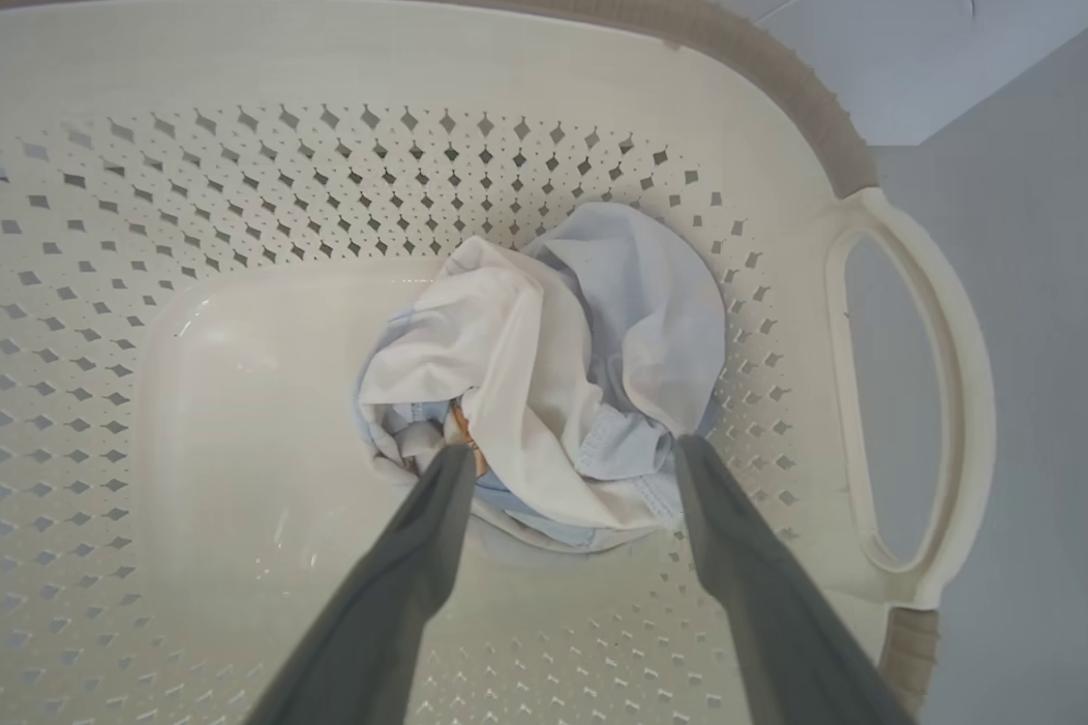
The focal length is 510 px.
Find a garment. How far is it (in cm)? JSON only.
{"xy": [564, 332], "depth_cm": 17.0}
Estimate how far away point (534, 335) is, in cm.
15.9
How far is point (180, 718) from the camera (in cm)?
17.0
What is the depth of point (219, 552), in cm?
22.4
